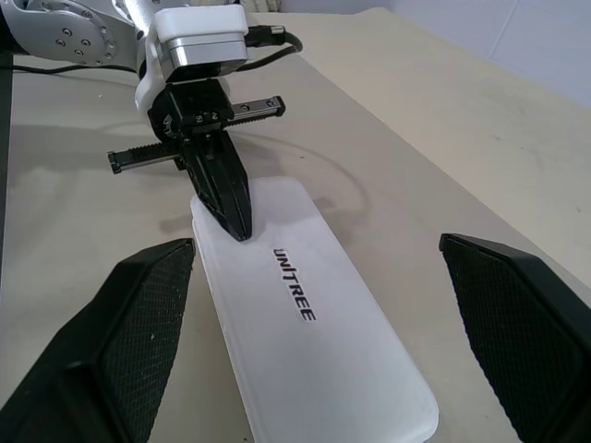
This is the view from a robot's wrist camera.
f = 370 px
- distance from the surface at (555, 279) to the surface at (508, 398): 2.6 centimetres
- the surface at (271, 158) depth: 35.6 centimetres
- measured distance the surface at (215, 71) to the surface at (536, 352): 20.9 centimetres
